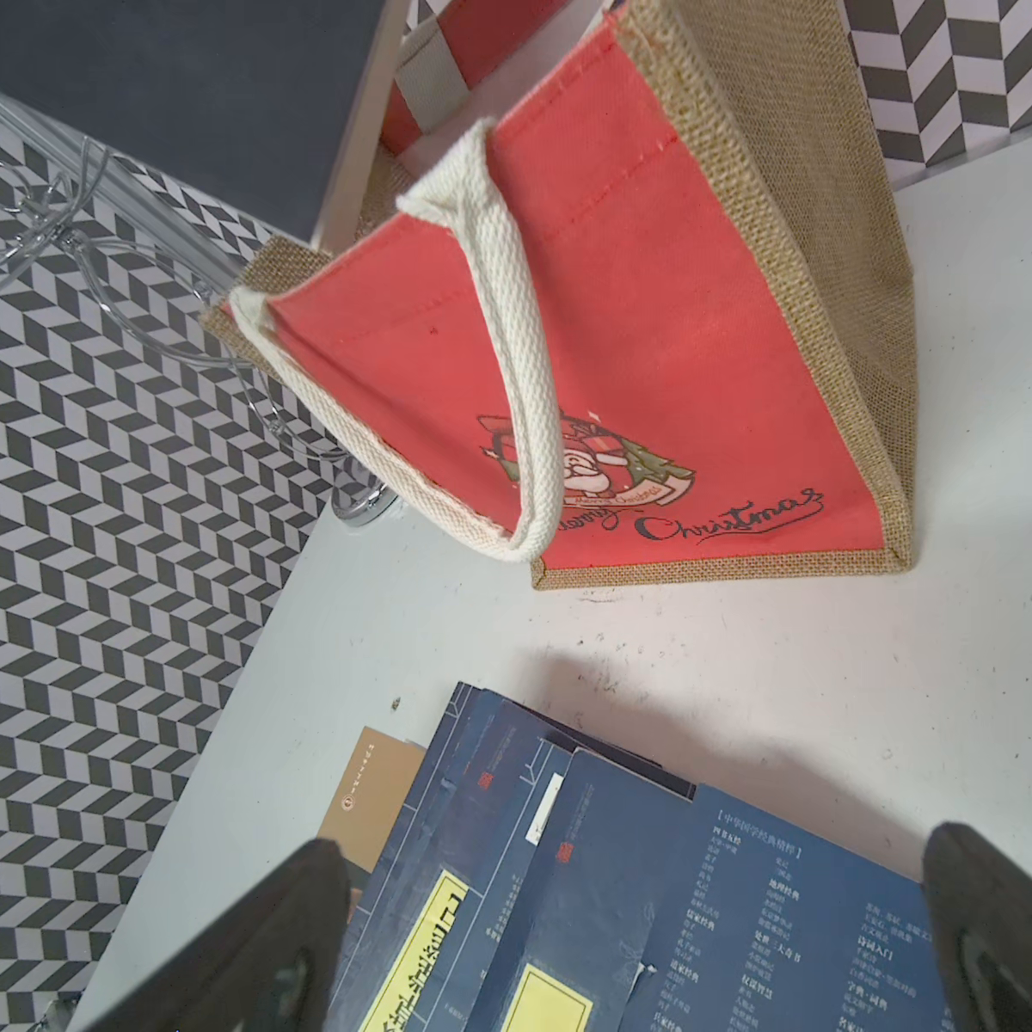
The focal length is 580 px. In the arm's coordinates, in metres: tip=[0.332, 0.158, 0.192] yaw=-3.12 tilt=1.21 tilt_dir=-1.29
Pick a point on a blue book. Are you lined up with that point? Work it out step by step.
Blue book: pixel (564, 969)
Spot straight below the gripper: (837, 944)
Error right in the image ~ -0.100 m
Error up in the image ~ -0.006 m
Image right, in the arm's axes = (cos(yaw), sin(yaw)) = (cos(-3.12), sin(-3.12)) = (-1.000, -0.022)
Image up, in the arm's axes = (-sin(yaw), cos(yaw)) = (0.022, -1.000)
Move = error right * image right + error up * image up = -0.100 * (-1.000, -0.022) + (-0.006) * (0.022, -1.000) = (0.100, 0.008) m
New position = tip + move = (0.332, 0.158) + (0.100, 0.008) = (0.432, 0.166) m
Distance to move = sqrt(0.100**2 + 0.008**2) = 0.100 m
Lined up (within 0.02 m)? 0.100 >= 0.02, so no
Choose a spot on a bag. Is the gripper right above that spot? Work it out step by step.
Bag: pixel (650, 242)
Spot straight below the gripper: (837, 944)
Error right in the image ~ 0.027 m (measured parallel to the ground, though from here the point appears left of the landing spot)
Error up in the image ~ 0.146 m
Image right, in the arm's axes = (cos(yaw), sin(yaw)) = (cos(-3.12), sin(-3.12)) = (-1.000, -0.022)
Image up, in the arm's axes = (-sin(yaw), cos(yaw)) = (0.022, -1.000)
Move = error right * image right + error up * image up = 0.027 * (-1.000, -0.022) + 0.146 * (0.022, -1.000) = (-0.024, -0.147) m
New position = tip + move = (0.332, 0.158) + (-0.024, -0.147) = (0.308, 0.011) m
Distance to move = sqrt((-0.024)**2 + (-0.147)**2) = 0.149 m
Lined up (within 0.02 m)? 0.149 >= 0.02, so no
